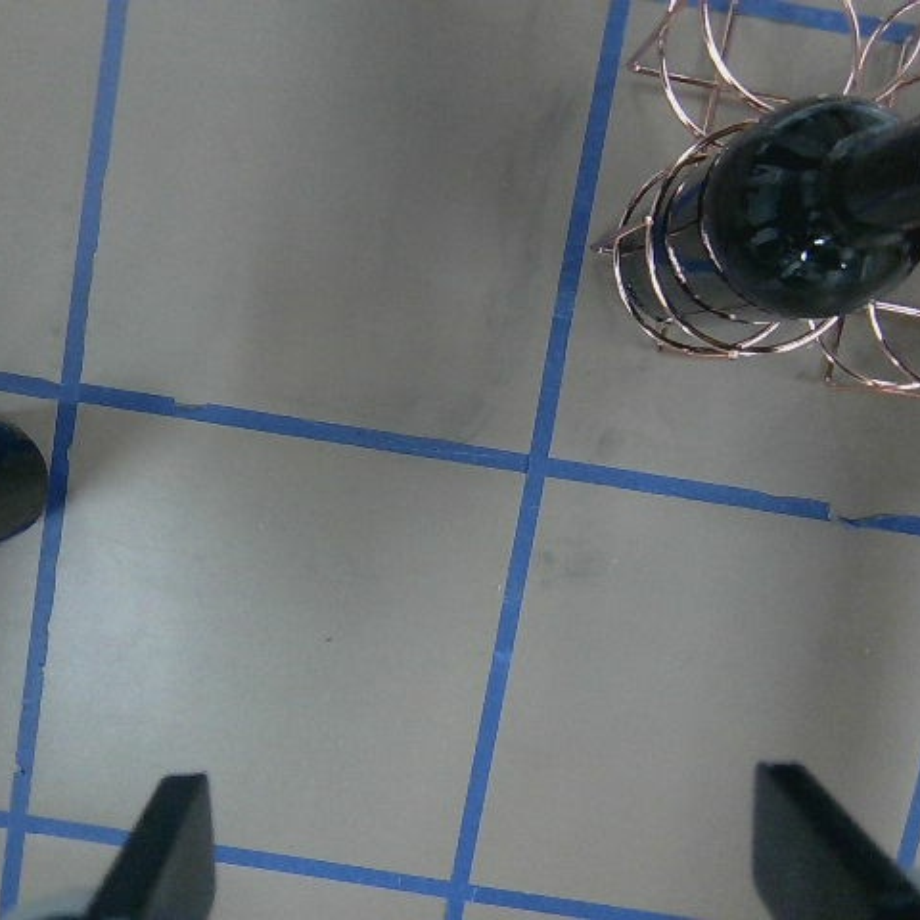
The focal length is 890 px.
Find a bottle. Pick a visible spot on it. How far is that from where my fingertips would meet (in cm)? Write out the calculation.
Where the fingertips would meet: pixel (477, 787), depth ≈ 16.0 cm
Bottle: pixel (800, 221), depth ≈ 27.4 cm
Ahead = object depth - fingertip depth = 27.4 - 16.0 = 11.4 cm
Right of the fingertips ≈ 10.8 cm
Down from the fingertips ≈ -13.2 cm
Total distance = √(ahead² + right² + down²) = √(11.4² + 10.8² + (-13.2)²) = 20.5 cm
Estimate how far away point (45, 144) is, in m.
0.443
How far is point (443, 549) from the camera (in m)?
0.465
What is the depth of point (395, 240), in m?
0.447
